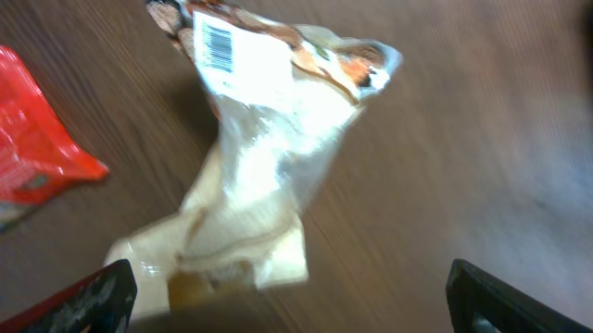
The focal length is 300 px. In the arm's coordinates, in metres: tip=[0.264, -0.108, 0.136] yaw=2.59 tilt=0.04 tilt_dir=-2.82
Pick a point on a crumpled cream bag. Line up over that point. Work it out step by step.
Crumpled cream bag: pixel (250, 158)
Going straight down, the gripper lands at: (291, 174)
Gap right in the image ≈ -0.020 m
Gap up in the image ≈ 0.013 m
Image right, in the arm's axes = (cos(yaw), sin(yaw)) = (cos(2.59), sin(2.59)) = (-0.852, 0.524)
Image up, in the arm's axes = (-sin(yaw), cos(yaw)) = (-0.524, -0.852)
Move = gap right × image right + gap up × image up = -0.020 × (-0.852, 0.524) + 0.013 × (-0.524, -0.852) = (0.010, -0.022) m
Target = tip + move = (0.264, -0.108) + (0.010, -0.022) = (0.274, -0.130) m
Distance to move = √(0.010² + (-0.022)²) = 0.024 m
Lined up to begin with (within 0.02 m)? 0.024 ≥ 0.02, so no
